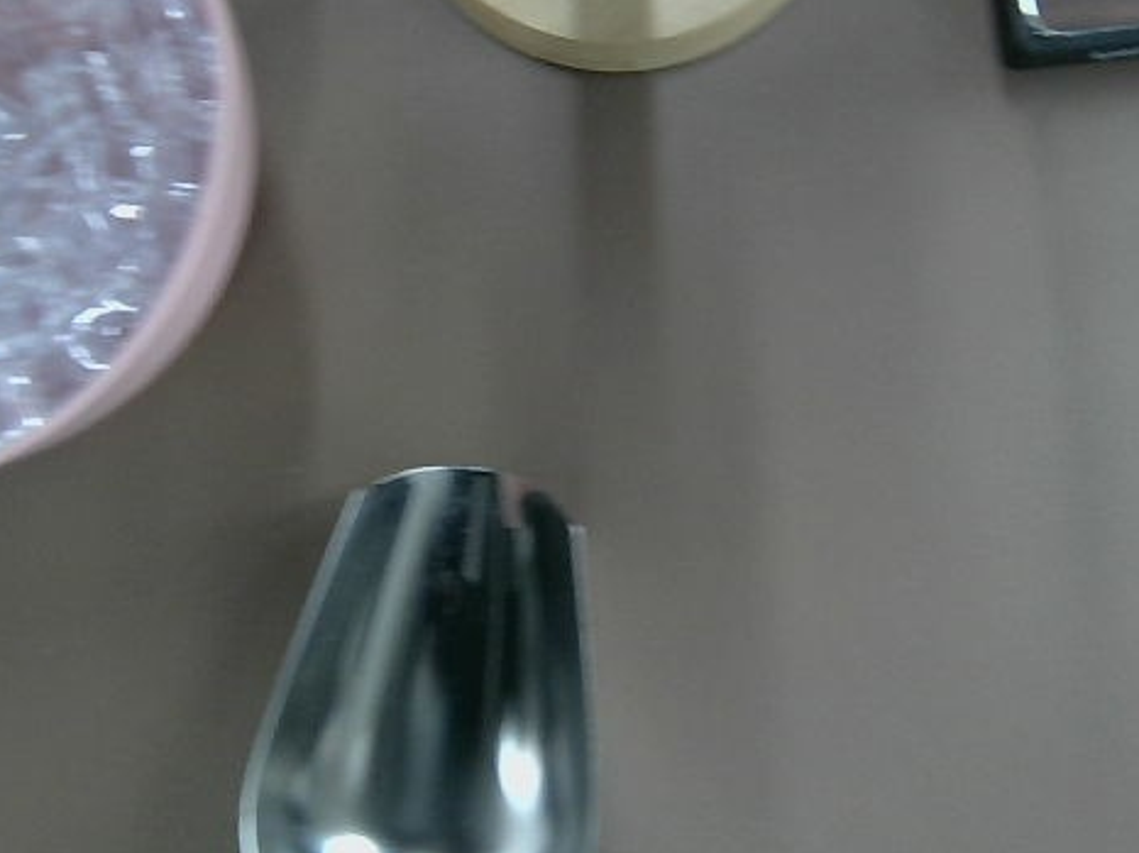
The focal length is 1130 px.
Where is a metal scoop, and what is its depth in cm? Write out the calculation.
Pixel: (421, 805)
Edge pixels: (267, 710), (587, 710)
Size in the image = 587 − 267 = 320 px
True size ≈ 9.1 cm
Depth = focal length × true size / size in the image = 1130 × 9.1 / 320 = 32.1 cm
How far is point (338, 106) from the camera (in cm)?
37.8
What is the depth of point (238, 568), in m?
0.363
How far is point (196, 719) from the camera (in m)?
0.359
